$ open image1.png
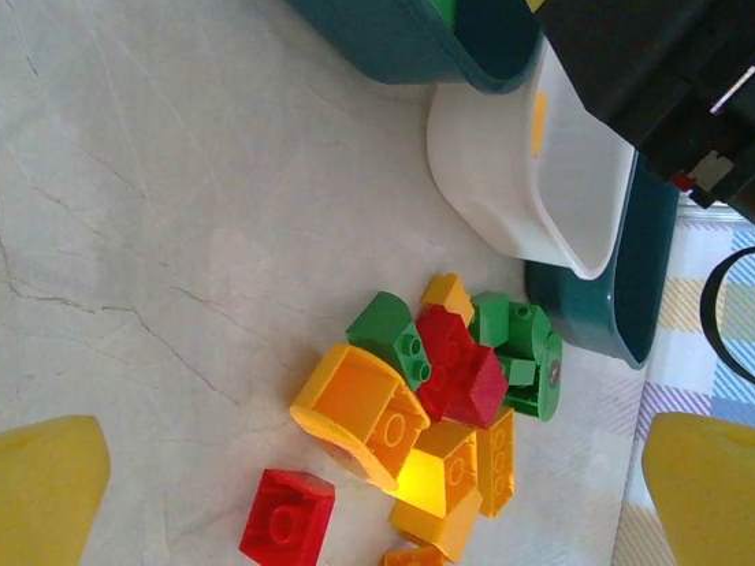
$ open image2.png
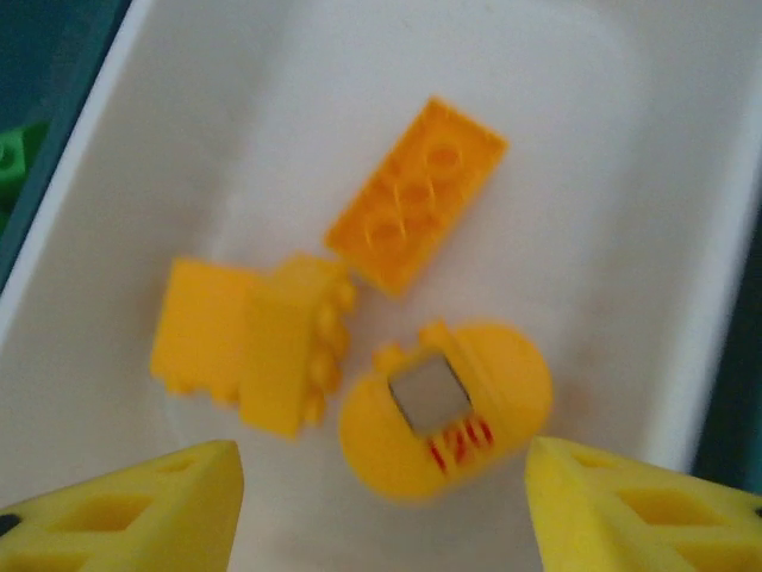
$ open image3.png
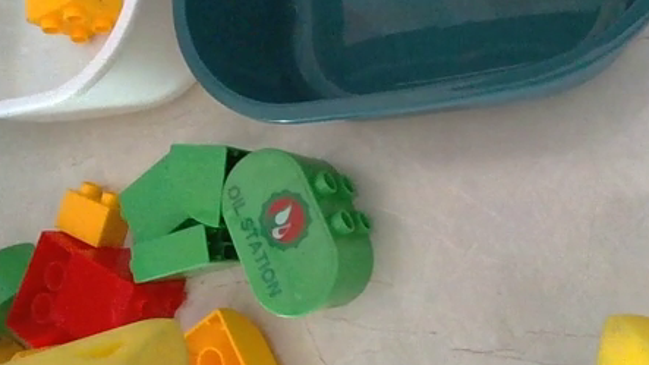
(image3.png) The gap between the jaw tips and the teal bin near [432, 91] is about 8 centimetres.
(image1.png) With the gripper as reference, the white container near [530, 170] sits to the right.
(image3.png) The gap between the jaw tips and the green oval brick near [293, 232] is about 12 centimetres.
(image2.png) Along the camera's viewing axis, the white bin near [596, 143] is 17 centimetres out.
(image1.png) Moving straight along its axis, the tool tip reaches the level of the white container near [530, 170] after 16 centimetres.
